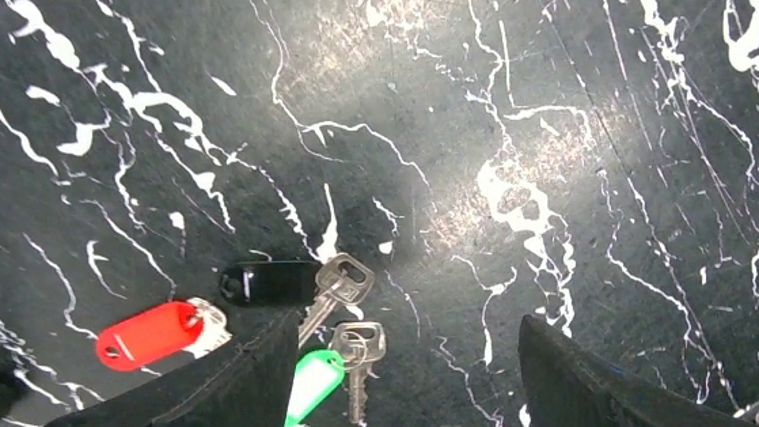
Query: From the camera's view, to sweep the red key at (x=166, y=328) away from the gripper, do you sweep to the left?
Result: yes
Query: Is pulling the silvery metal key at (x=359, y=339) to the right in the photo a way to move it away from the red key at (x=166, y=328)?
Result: yes
